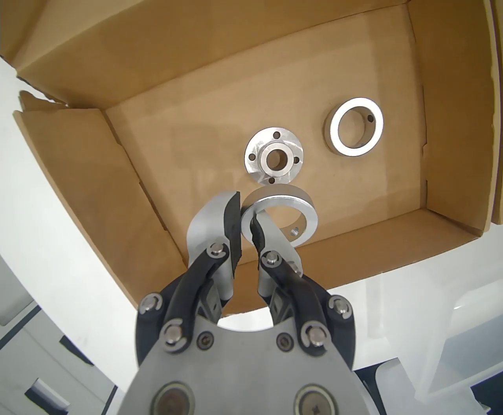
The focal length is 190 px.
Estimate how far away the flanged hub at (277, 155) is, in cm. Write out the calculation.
True span ≈ 5.6 cm
Edge pixels: (244, 157), (303, 154)
Span in the image = √((303 - 244)² + (157 - 154)²) = 59 px
Depth = focal length × true span / span in the image = 190 × 5.6 / 59 = 18.0 cm
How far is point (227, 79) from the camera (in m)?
0.163
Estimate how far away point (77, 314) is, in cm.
25.8
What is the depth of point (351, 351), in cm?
6.1
